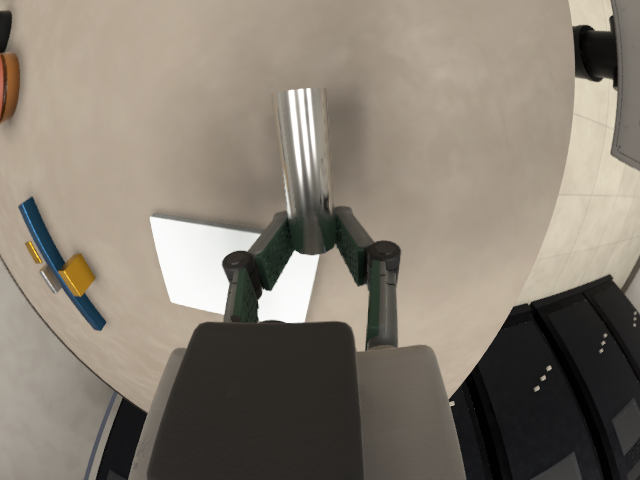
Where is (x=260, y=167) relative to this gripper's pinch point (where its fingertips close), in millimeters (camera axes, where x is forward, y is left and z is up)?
(41, 46, 56)

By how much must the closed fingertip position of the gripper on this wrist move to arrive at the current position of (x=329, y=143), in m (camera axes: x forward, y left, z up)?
(-0.037, -0.009, 0.044)

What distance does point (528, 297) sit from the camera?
148.1 centimetres

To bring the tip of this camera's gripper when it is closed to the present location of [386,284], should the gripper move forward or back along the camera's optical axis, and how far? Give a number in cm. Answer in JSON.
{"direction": "back", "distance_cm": 5.5}

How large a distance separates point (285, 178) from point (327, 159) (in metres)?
0.024

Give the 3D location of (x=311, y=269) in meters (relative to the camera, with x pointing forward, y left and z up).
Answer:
(0.246, 0.008, -0.029)

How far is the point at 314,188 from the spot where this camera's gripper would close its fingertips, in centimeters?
4.0

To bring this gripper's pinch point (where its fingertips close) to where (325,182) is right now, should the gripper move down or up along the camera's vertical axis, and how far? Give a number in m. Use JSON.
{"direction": "up", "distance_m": 0.025}

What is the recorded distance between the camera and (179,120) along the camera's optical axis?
0.569 ft

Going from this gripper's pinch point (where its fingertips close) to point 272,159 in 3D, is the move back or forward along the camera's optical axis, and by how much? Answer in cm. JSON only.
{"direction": "forward", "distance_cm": 3.8}

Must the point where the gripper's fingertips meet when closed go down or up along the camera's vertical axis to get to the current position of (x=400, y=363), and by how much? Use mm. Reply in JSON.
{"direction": "down", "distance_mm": 35}

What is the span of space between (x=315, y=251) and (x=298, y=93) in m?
0.086

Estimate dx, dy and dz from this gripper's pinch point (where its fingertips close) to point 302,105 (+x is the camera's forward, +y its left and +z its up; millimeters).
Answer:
(-57, 4, 56)

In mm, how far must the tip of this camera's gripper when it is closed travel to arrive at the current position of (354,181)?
73

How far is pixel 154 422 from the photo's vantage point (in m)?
0.041

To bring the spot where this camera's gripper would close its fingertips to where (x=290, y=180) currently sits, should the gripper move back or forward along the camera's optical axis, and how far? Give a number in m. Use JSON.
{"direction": "back", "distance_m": 0.036}

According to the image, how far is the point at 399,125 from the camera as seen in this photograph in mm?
178

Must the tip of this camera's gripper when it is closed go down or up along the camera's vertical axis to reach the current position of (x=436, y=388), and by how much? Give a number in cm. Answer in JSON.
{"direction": "down", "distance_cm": 3.9}

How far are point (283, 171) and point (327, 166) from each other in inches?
0.89

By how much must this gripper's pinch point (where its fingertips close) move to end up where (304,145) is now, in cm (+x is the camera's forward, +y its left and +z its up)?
(-4.7, 0.3, 3.9)
